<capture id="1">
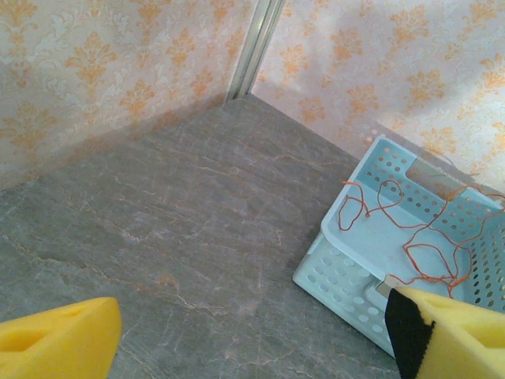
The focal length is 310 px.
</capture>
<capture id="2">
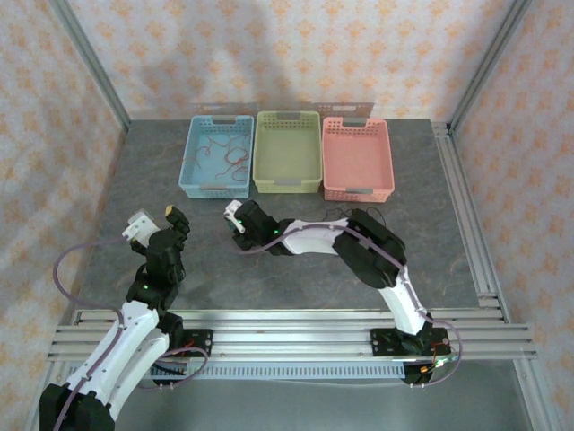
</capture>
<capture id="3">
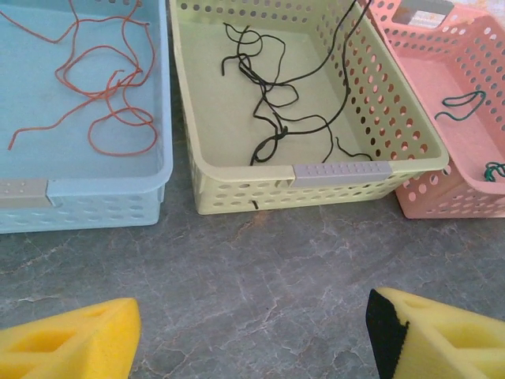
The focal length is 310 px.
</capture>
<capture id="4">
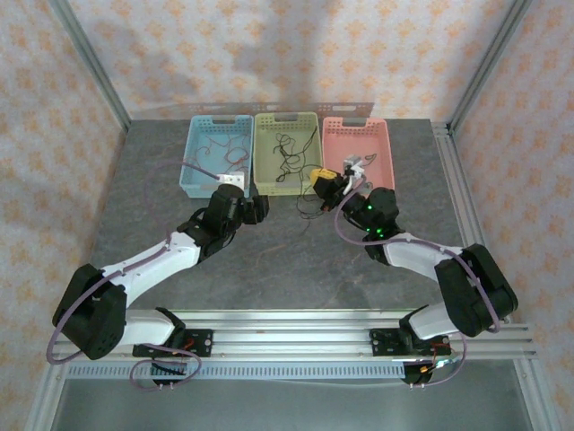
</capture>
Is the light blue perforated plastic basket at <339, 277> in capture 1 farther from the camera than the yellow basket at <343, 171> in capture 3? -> Yes.
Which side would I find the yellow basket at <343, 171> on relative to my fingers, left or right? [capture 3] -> right
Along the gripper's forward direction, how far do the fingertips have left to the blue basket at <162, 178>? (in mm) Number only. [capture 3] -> 95
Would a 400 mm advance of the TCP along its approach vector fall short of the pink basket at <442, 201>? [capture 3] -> No.
